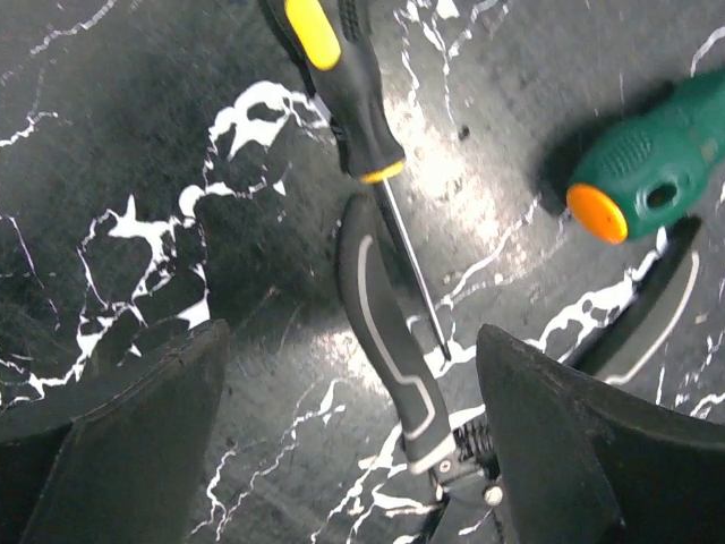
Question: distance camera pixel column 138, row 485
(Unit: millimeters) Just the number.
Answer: 90

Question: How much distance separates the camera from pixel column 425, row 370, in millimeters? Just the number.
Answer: 175

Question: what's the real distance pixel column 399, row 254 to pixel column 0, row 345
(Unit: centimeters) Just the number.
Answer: 13.7

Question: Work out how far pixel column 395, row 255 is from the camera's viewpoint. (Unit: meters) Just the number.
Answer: 0.169

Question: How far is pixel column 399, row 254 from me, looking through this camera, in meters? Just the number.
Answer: 0.169

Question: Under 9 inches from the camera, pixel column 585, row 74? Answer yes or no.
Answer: Yes.

